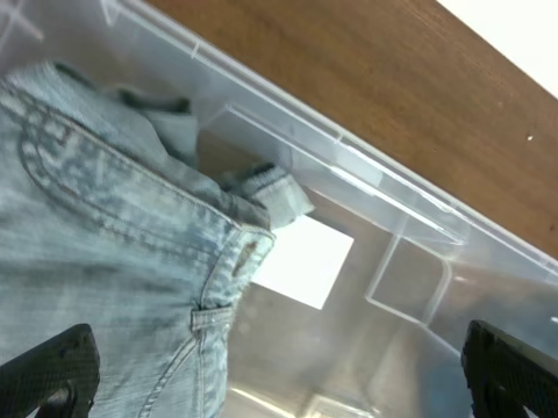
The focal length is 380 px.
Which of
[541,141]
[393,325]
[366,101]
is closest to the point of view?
[366,101]

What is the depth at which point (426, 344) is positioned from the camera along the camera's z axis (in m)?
0.39

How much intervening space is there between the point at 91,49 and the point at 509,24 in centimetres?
36.1

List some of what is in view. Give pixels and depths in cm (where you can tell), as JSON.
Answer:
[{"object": "jeans", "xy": [109, 256]}, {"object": "label", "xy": [300, 261], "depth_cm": 33.8}, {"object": "bin wall", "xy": [515, 279]}]

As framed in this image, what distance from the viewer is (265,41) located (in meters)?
0.31

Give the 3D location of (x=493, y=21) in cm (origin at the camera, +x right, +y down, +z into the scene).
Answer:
(20.2, -17.7, 34.9)

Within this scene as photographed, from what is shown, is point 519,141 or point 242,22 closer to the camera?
point 242,22

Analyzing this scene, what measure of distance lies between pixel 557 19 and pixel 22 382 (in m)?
0.42

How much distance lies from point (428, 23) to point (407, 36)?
0.03 metres

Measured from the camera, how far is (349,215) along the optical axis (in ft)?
1.14

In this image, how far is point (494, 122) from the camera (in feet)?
1.26

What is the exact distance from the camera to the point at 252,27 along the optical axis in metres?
0.31

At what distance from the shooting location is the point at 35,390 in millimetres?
73

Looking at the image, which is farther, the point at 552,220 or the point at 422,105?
the point at 552,220

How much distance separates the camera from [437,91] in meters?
0.36

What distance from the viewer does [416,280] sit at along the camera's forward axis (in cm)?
37.3

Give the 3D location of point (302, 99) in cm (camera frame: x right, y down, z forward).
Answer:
(2.1, -9.5, 32.8)

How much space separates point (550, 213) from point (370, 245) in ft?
0.75
